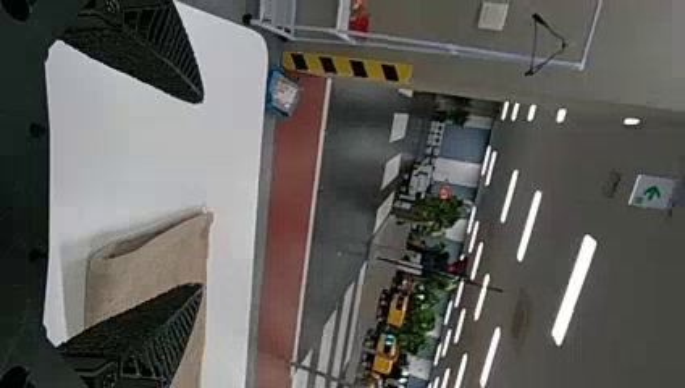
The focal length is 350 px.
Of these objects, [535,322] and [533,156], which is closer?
[535,322]

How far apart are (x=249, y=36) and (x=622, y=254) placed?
3.68m

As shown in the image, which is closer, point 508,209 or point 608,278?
point 608,278

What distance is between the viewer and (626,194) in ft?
10.36

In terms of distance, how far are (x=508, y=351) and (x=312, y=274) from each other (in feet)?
13.07

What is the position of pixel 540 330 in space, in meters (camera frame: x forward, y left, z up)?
(4.537, -2.586, -1.807)

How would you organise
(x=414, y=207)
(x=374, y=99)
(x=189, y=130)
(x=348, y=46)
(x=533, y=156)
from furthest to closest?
1. (x=414, y=207)
2. (x=533, y=156)
3. (x=374, y=99)
4. (x=348, y=46)
5. (x=189, y=130)

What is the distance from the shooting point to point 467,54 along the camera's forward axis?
1774 millimetres

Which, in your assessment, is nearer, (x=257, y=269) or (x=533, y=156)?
(x=257, y=269)

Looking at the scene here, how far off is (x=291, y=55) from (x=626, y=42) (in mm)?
1722

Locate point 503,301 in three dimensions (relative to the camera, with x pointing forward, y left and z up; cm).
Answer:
(666.9, -307.6, -208.9)

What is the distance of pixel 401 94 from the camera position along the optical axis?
21.754 ft

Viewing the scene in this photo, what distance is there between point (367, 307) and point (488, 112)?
9.26 m

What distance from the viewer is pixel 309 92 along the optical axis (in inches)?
107.45

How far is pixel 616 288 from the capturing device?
298.9 centimetres

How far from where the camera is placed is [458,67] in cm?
187.4

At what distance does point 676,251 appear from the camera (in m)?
2.37

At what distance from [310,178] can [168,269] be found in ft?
9.03

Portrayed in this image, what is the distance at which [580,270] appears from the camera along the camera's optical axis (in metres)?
3.67

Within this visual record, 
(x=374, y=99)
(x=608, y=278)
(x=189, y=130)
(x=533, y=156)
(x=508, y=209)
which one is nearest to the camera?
(x=189, y=130)

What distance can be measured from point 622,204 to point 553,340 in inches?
72.54

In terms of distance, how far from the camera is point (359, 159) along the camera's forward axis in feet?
15.31

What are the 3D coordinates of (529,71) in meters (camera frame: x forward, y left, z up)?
(1.471, -0.789, 0.511)
